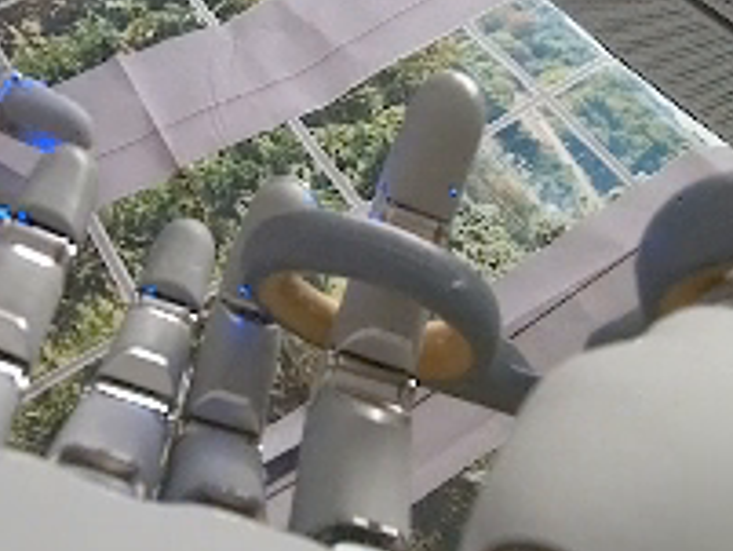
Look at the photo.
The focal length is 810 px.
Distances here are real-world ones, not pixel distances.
the point at (x=45, y=49) → the point at (x=472, y=246) length:
450 millimeters
distance camera to the point at (x=45, y=49):
784 millimeters
the point at (x=428, y=425) camera depth:
591 millimeters
farther object (the point at (x=439, y=414) | the point at (x=614, y=184)):
the point at (x=614, y=184)
lens-to-point at (x=282, y=151) distance:
723 millimeters
the point at (x=472, y=246) depth from viewpoint:
665 millimeters
the point at (x=315, y=60) depth value:
786 millimeters
